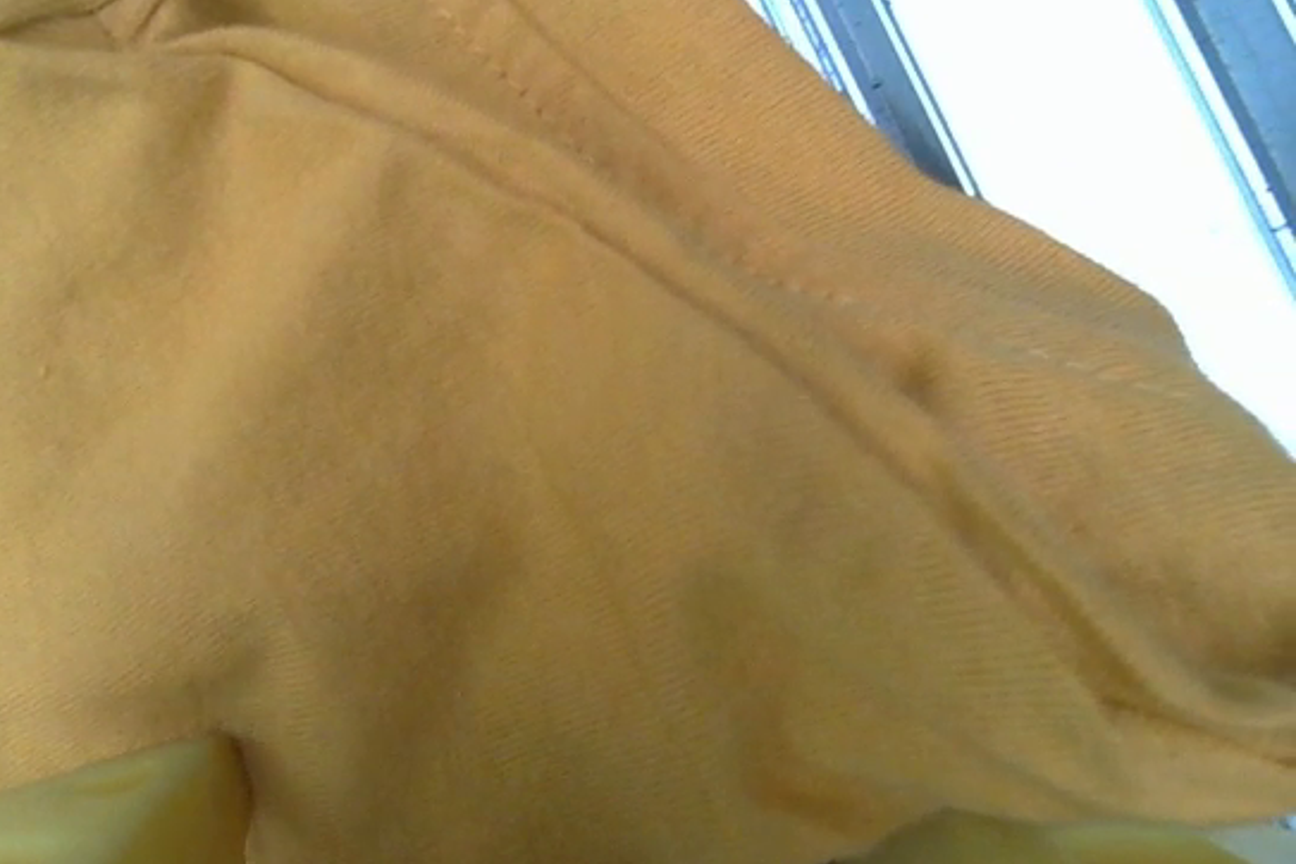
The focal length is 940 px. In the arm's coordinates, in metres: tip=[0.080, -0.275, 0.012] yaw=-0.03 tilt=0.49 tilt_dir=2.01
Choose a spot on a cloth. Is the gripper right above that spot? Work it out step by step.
Cloth: at (354, 332)
Where the gripper would land: (557, 788)
Gap right in the picture ≈ -0.017 m
Gap up in the picture ≈ 0.044 m
Picture right, in the arm's axes = (cos(yaw), sin(yaw)) = (cos(-0.03), sin(-0.03)) = (1.000, -0.030)
Picture up, in the arm's axes = (-sin(yaw), cos(yaw)) = (0.030, 1.000)
Move = gap right × picture right + gap up × picture up = -0.017 × (1.000, -0.030) + 0.044 × (0.030, 1.000) = (-0.016, 0.045) m
New position = tip + move = (0.080, -0.275) + (-0.016, 0.045) = (0.064, -0.230) m
Length of the move = √((-0.016)² + 0.045²) = 0.048 m
Lined up (within 0.02 m)? 0.048 ≥ 0.02, so no
